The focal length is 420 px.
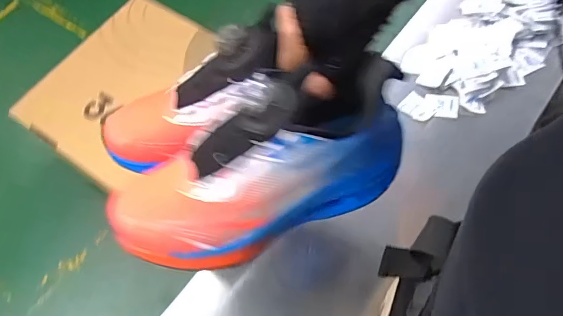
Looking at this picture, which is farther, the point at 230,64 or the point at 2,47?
the point at 2,47

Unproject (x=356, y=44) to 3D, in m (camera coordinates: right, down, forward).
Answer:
(0.056, -0.084, 0.314)

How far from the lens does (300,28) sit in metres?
0.307

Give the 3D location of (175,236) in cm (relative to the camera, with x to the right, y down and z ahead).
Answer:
(-8.1, 5.9, 31.6)

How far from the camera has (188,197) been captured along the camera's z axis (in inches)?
12.38

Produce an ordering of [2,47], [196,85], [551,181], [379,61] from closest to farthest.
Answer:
[551,181] < [379,61] < [196,85] < [2,47]

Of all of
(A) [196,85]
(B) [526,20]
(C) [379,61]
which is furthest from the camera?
(B) [526,20]

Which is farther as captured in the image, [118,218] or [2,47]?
[2,47]

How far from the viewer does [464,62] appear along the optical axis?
61.2cm

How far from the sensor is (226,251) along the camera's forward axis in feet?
1.072

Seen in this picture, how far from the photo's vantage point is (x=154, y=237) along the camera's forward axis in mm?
317

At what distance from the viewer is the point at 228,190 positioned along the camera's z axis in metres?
0.310

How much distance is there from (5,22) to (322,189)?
69.1 cm

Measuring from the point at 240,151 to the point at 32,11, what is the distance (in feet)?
2.143

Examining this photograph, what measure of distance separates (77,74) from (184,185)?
1.027 ft

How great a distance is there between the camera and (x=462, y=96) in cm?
60.6

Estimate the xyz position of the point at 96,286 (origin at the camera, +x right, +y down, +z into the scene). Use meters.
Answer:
(-0.238, 0.166, 0.533)

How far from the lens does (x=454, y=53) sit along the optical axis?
0.627m

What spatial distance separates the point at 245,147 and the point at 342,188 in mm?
92

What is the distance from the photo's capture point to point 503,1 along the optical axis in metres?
0.675

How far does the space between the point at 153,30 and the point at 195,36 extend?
57mm

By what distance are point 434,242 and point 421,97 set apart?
33.1cm

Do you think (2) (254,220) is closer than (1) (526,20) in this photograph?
Yes
